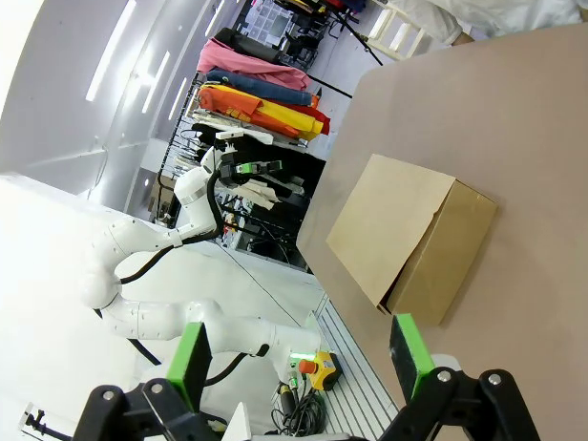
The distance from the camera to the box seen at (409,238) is 41 cm.
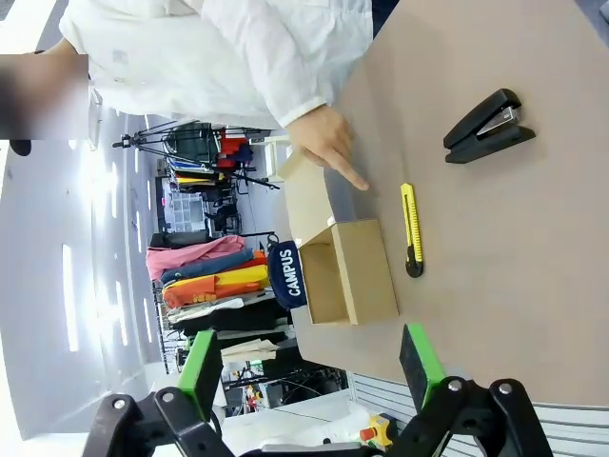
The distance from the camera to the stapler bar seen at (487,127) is 33 cm.
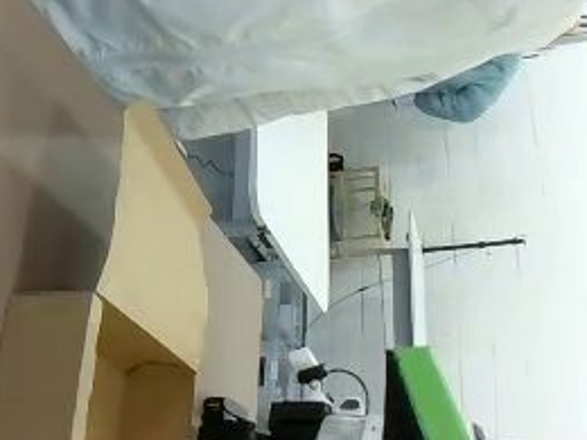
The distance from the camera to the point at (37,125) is 73 cm.
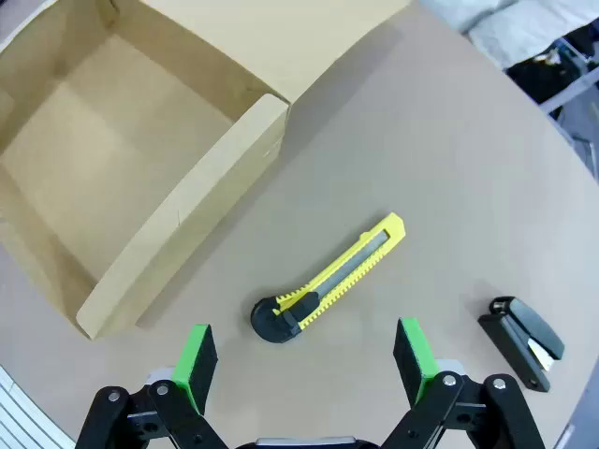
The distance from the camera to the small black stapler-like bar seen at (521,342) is 26 cm.
